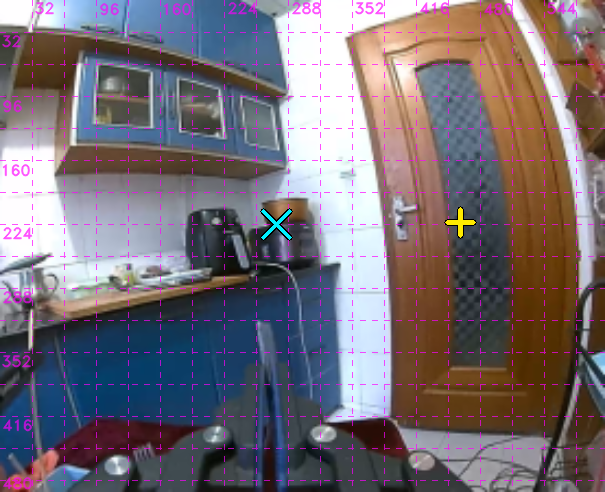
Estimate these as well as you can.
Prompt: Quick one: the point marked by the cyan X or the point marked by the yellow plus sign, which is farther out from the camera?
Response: point marked by the cyan X

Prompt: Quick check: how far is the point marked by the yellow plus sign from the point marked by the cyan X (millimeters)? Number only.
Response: 820

